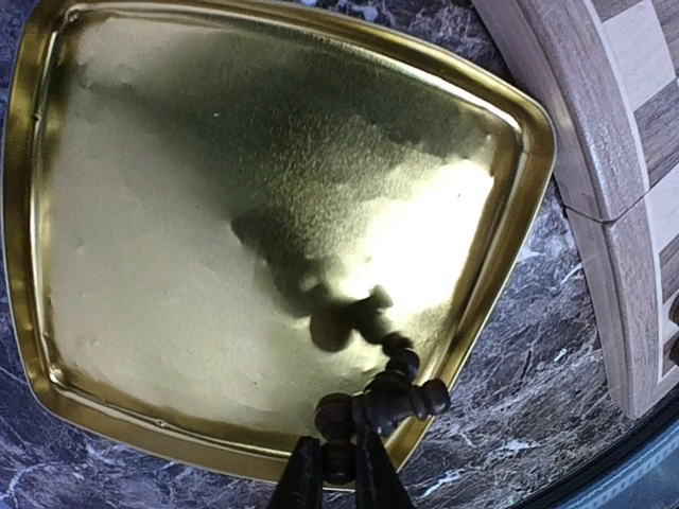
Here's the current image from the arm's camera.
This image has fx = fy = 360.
**Question:** Work out which of the board near (578, 127) and the point at (334, 260) is closer to the camera.
**Answer:** the board near (578, 127)

**Question:** So how far away from us is the point at (318, 282) in this picture?
**Answer:** roughly 120 millimetres

**Question:** How far off is the point at (604, 215) from whoever took this picture?
**Answer:** roughly 94 millimetres

**Question:** Estimate how far from the lens the point at (126, 322) is.
**Answer:** roughly 123 millimetres

